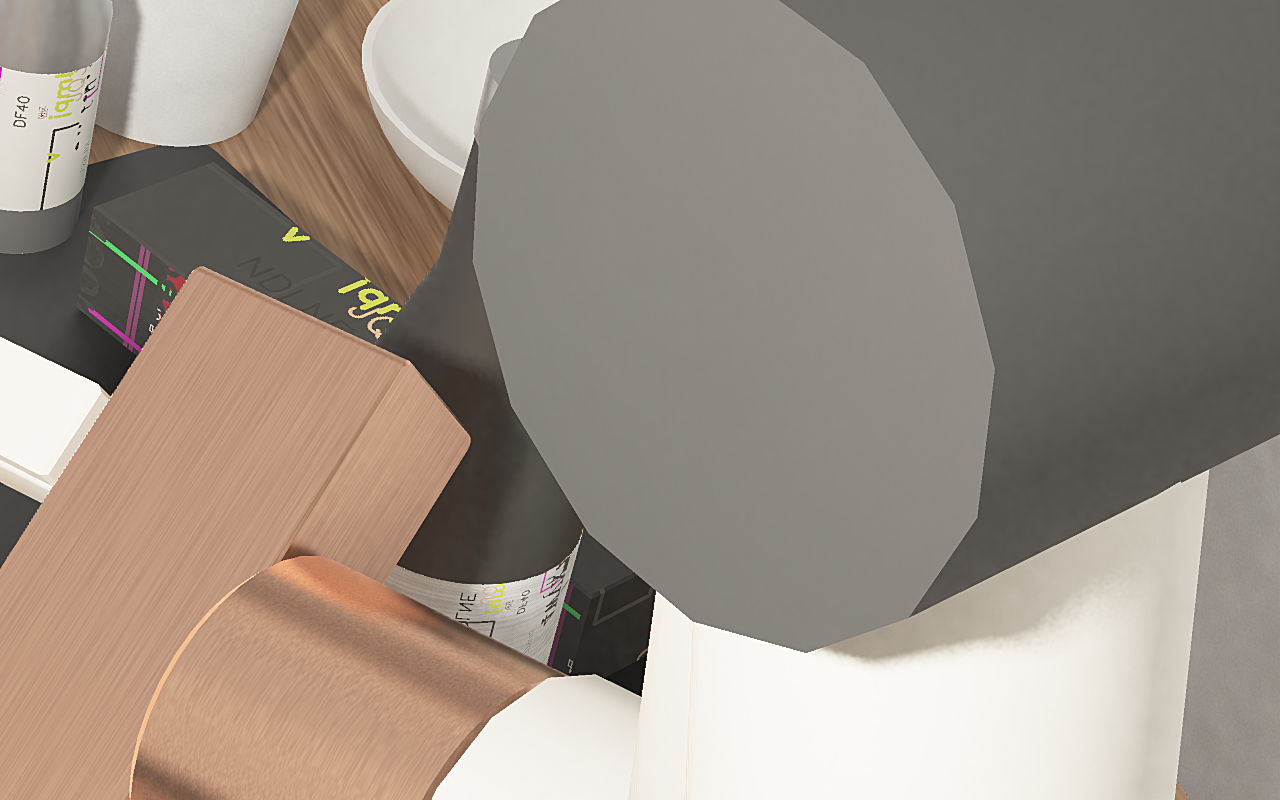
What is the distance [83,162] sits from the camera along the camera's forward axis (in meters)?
1.186

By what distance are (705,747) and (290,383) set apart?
0.221 m

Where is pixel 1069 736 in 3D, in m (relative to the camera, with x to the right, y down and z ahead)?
(0.063, 0.050, 0.620)

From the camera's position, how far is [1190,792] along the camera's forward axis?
1377mm

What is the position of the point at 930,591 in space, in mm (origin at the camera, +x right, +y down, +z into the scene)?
(40, 26, 573)

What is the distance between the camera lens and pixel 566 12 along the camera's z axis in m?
0.589

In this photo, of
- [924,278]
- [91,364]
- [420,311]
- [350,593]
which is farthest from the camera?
[91,364]

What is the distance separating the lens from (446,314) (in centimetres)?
91.0

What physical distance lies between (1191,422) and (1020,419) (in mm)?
44

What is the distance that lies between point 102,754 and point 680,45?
294 mm

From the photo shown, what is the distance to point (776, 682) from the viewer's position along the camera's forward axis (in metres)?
0.624

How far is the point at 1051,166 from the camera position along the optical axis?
22.03 inches

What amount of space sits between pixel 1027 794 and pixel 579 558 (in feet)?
1.508

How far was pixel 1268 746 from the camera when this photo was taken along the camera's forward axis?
1334 millimetres

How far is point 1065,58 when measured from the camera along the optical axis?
0.571 metres

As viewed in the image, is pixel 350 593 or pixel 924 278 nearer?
pixel 924 278

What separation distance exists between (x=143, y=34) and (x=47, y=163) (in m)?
0.065

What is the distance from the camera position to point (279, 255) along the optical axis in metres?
1.153

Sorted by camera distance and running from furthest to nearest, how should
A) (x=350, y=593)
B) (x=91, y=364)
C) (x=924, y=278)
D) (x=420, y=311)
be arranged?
(x=91, y=364) > (x=420, y=311) > (x=350, y=593) > (x=924, y=278)

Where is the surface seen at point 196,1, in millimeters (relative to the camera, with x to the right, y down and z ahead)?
(-128, -115, 1209)

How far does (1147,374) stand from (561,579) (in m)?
0.385

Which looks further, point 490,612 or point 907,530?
point 490,612

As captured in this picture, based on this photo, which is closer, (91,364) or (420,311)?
(420,311)
